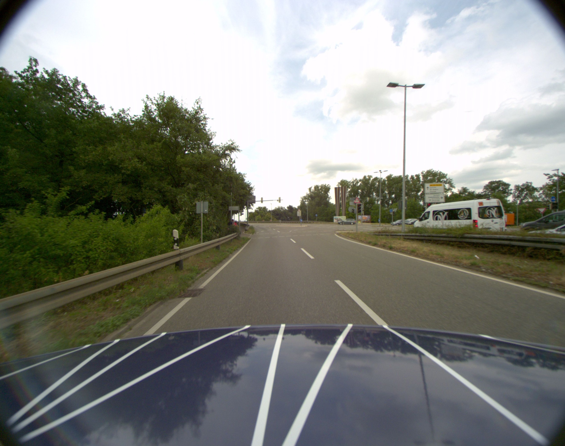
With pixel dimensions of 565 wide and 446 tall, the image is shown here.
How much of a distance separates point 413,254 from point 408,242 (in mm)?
4848

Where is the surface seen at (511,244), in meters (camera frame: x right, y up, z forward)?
(7.36, -0.61, 6.41)

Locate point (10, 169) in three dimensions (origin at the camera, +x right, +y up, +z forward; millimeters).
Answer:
(-12393, 2530, 9011)

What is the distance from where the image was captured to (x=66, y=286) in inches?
182

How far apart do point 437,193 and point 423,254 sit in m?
22.9

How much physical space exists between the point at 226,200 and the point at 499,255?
23817mm

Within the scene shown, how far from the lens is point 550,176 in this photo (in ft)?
110

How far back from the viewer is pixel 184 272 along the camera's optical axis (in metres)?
6.11

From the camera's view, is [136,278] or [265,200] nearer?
[136,278]

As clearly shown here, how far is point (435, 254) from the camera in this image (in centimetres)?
817

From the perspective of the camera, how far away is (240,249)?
12.5 metres

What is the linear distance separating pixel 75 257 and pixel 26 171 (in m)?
10.1

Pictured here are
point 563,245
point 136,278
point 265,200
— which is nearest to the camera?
point 136,278

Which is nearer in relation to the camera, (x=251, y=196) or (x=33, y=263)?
(x=33, y=263)

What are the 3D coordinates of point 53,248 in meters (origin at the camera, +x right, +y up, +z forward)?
(-5.35, -0.54, 4.61)

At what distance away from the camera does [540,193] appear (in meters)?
75.3

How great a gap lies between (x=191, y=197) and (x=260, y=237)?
8.54 m

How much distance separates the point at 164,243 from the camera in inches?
328

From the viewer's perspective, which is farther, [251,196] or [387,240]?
[251,196]

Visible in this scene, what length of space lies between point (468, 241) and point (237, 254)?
10243 mm

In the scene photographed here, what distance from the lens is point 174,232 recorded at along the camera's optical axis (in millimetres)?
10426

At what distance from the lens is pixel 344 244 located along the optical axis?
1302 centimetres

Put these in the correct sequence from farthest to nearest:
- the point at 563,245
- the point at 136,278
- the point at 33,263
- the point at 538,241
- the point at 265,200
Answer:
the point at 265,200
the point at 538,241
the point at 563,245
the point at 33,263
the point at 136,278
